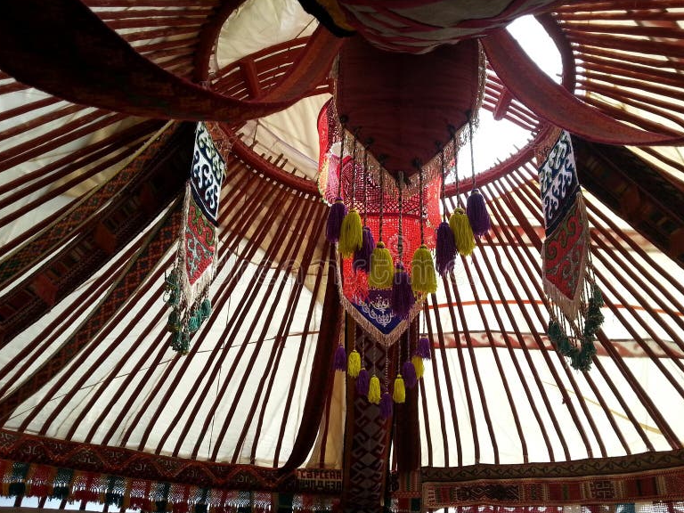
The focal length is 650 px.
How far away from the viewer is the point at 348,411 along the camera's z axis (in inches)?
195

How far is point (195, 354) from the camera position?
218 inches

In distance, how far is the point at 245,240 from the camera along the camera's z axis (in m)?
5.10

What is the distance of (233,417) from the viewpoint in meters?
5.91

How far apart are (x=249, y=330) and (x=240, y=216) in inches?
37.3

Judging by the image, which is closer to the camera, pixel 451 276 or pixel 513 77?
pixel 513 77

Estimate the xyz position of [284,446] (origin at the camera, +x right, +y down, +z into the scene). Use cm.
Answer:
(-55, 181, 621)

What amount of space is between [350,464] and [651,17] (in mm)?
3736

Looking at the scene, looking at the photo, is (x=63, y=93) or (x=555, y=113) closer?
(x=63, y=93)

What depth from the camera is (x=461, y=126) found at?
117 inches

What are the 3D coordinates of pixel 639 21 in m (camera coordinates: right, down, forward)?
(1.46, -1.15, 3.20)

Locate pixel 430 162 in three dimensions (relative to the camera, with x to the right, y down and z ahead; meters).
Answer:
(0.41, -0.44, 3.03)

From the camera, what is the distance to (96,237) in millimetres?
3442

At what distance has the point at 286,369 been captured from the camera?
5.93m

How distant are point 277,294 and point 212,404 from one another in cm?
134

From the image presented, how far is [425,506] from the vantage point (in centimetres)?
582

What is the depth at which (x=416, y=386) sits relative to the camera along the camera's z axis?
5397mm

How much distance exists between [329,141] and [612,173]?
1618 millimetres

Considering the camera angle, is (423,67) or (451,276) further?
(451,276)

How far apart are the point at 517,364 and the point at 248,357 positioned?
2.33 m

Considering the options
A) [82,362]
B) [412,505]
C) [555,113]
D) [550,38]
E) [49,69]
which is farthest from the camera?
[412,505]

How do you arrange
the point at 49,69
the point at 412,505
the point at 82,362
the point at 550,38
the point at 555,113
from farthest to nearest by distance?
1. the point at 412,505
2. the point at 82,362
3. the point at 550,38
4. the point at 555,113
5. the point at 49,69

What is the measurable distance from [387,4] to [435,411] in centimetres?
492
